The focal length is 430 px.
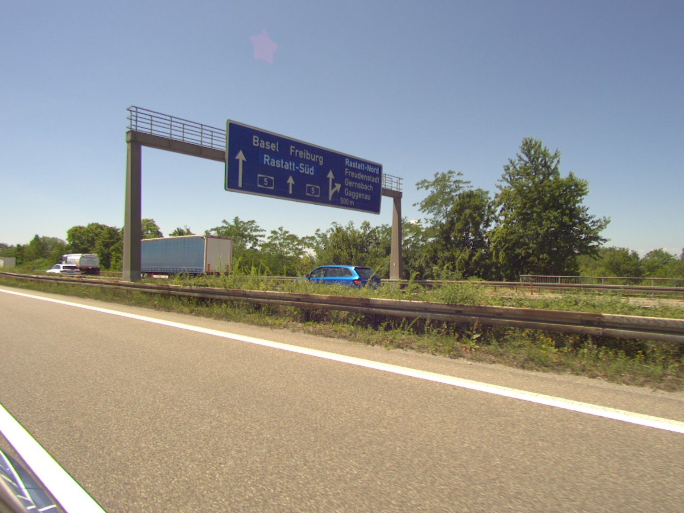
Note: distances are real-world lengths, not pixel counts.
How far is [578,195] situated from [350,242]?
60.5 feet

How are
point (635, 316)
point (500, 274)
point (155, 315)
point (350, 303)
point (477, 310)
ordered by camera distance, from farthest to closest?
point (500, 274)
point (155, 315)
point (350, 303)
point (477, 310)
point (635, 316)

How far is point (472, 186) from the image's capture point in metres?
33.2

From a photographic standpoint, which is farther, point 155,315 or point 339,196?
point 339,196

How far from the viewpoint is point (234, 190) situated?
73.1 ft

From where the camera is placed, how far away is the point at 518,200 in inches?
1121

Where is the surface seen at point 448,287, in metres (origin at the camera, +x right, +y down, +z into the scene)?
(1.93, 0.54, 7.75)

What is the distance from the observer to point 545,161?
2752 cm

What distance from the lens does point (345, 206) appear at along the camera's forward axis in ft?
92.4

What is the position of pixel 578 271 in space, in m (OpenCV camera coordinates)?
(15.59, 0.96, 27.97)

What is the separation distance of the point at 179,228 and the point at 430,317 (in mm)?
61327

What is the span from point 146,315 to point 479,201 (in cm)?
2652

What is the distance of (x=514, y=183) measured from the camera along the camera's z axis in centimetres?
2948

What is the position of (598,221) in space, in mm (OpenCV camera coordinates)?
(15784, -2113, 26019)

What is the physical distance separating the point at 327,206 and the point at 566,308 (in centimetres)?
2119

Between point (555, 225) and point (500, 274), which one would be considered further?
point (500, 274)

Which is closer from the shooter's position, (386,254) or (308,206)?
(308,206)

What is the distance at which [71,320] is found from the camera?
36.5ft

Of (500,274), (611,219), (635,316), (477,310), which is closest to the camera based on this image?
(635,316)

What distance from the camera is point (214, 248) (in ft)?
114

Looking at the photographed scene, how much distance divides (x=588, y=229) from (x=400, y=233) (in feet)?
41.1

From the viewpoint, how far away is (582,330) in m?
6.04

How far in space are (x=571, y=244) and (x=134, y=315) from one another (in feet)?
80.7
